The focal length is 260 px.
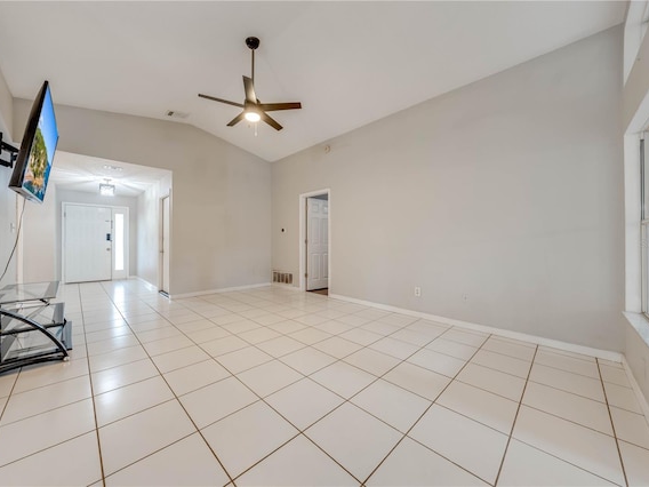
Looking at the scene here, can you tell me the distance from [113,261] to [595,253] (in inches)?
375

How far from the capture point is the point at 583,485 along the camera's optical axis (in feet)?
4.11

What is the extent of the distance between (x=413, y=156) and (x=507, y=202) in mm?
1382

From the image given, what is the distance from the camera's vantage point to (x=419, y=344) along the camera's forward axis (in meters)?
2.83

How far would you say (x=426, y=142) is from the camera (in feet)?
12.1

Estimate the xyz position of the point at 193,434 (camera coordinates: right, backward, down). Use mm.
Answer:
(-746, -1463, 1085)

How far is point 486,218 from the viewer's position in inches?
126

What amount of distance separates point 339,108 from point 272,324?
337 cm

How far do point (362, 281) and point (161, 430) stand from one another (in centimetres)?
347

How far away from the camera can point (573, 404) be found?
6.12 ft

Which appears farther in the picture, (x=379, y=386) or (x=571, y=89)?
(x=571, y=89)

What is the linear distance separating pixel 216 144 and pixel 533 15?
507cm

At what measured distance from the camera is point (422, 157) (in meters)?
3.75

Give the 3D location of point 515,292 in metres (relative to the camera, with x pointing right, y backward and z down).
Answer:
(2.12, -3.01, 0.54)

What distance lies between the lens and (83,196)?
6.61m

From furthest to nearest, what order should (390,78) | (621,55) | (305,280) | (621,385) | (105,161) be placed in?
(305,280), (105,161), (390,78), (621,55), (621,385)

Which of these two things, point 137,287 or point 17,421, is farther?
point 137,287

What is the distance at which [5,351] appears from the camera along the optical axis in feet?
7.76

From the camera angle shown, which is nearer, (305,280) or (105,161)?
(105,161)

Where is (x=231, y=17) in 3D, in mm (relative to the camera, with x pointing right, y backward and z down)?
(-957, -2642, -2303)

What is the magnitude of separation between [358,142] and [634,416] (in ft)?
13.9

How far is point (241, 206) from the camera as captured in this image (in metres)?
5.85

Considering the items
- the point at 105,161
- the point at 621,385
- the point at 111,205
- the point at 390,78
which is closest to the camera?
the point at 621,385
